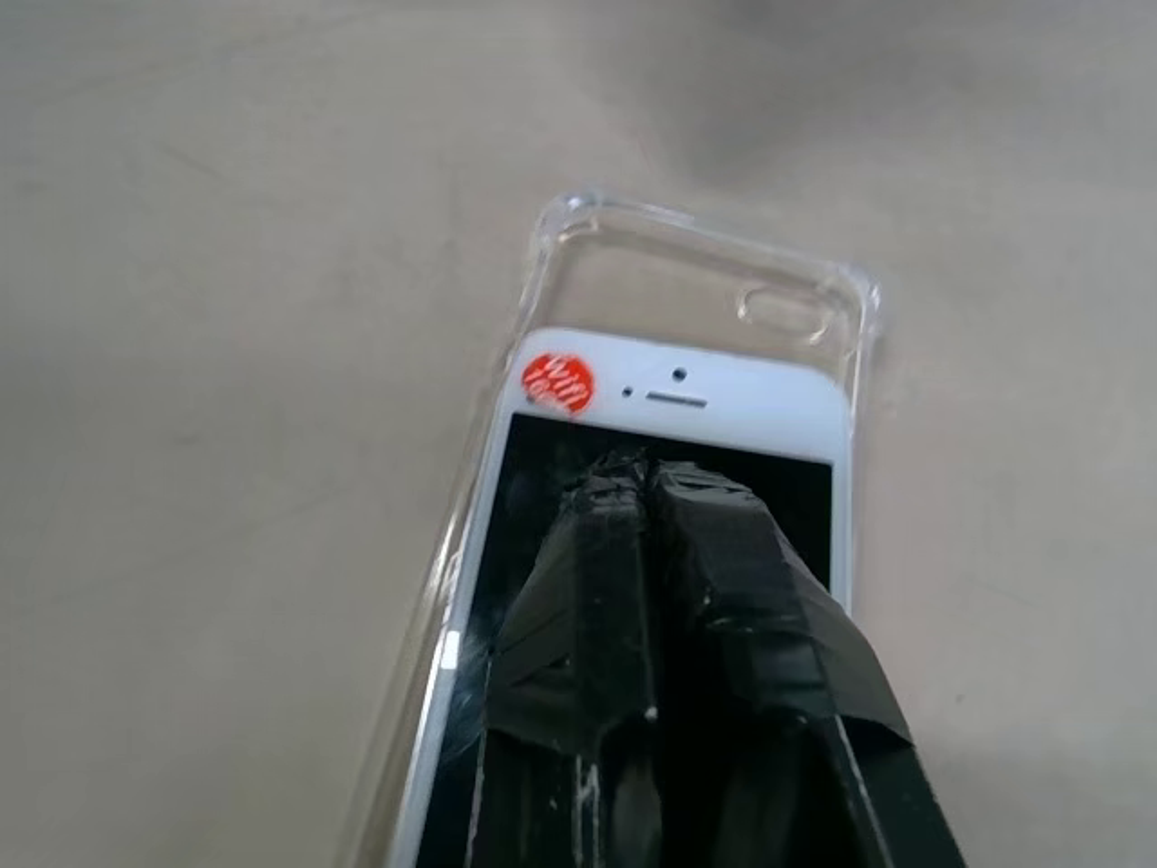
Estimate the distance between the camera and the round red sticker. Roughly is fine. Approximately 5 in.
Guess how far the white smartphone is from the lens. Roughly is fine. Approximately 5 in.
